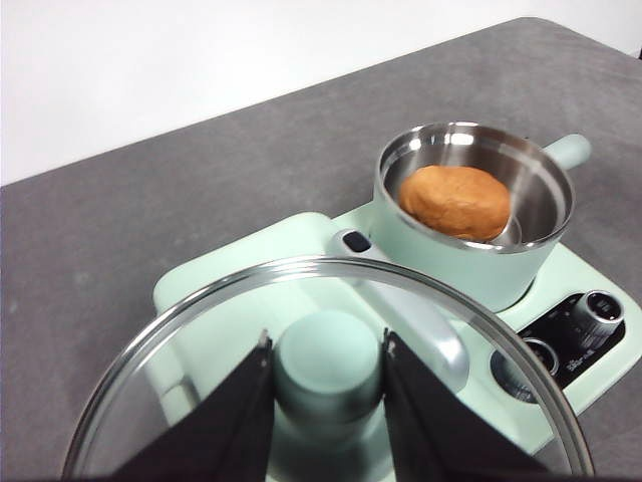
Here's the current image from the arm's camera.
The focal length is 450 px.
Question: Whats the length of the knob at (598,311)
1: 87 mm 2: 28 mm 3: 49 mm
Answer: 3: 49 mm

